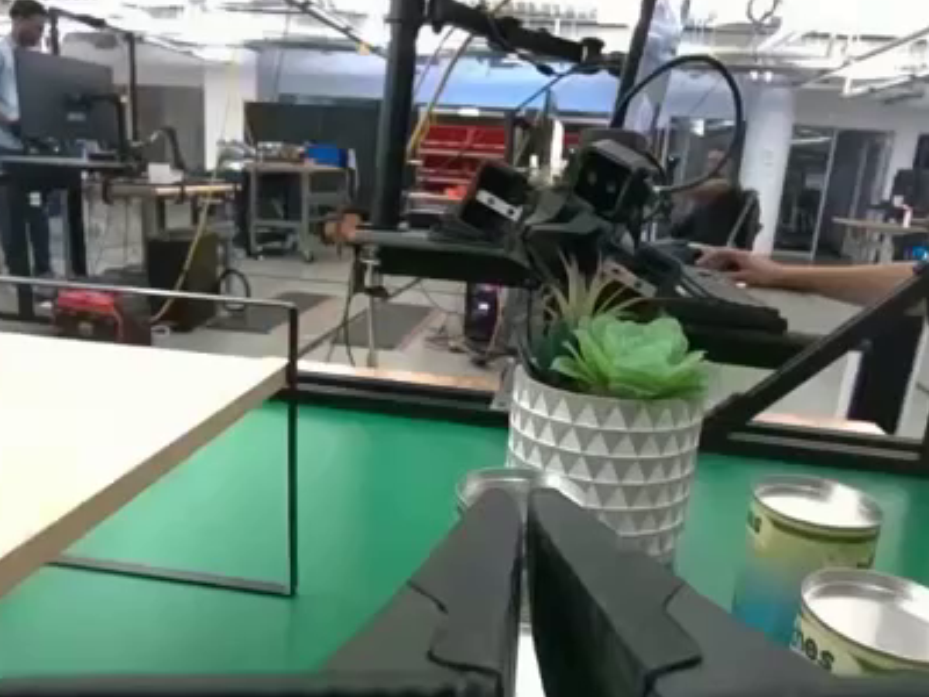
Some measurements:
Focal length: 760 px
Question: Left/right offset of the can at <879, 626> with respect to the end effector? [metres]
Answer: I need to move sideways to line up with the can at <879, 626>, and the move is 0.159 m right.

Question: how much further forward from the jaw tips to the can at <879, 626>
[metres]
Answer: In the pointing direction, the distance still to close between the jaws and the can at <879, 626> is 0.153 m.

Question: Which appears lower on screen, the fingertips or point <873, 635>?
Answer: In the camera image, point <873, 635> appears lower than the fingertips.

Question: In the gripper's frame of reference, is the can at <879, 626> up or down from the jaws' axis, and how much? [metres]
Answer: On the wrist cam picture, the can at <879, 626> is away from where the fingers aim, vertically, by 0.136 m down.

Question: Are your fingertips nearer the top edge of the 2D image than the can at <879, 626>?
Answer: Yes.

